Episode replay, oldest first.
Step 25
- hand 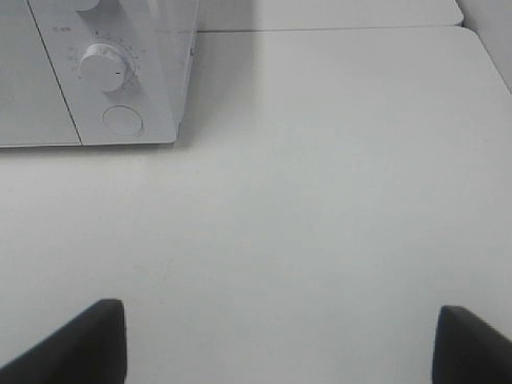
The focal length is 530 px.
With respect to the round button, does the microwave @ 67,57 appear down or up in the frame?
Up

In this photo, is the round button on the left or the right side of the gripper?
Left

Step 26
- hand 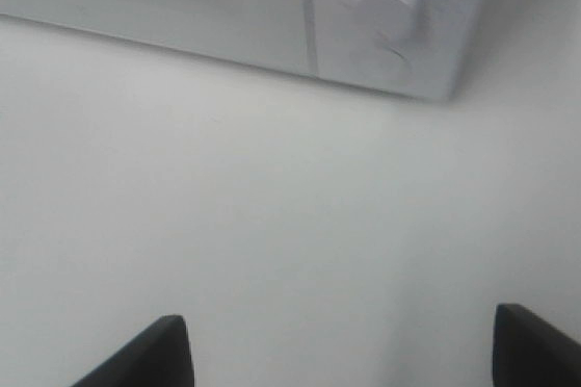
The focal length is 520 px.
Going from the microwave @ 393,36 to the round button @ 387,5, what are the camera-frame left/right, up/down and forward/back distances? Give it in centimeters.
Left 0.5cm, up 1.0cm, back 1.8cm

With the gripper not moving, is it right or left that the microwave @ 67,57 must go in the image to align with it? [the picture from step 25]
Right

